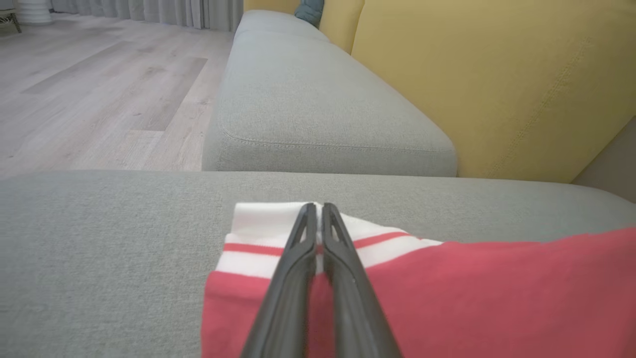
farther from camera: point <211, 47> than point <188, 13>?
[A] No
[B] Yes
A
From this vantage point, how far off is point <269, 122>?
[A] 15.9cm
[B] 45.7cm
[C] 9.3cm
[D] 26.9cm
B
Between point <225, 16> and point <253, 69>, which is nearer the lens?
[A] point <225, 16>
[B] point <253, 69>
B
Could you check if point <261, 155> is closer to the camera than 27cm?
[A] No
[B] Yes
A
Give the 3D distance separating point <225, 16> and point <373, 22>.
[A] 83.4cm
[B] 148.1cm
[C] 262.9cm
C
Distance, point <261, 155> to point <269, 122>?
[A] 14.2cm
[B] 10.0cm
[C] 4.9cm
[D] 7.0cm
D
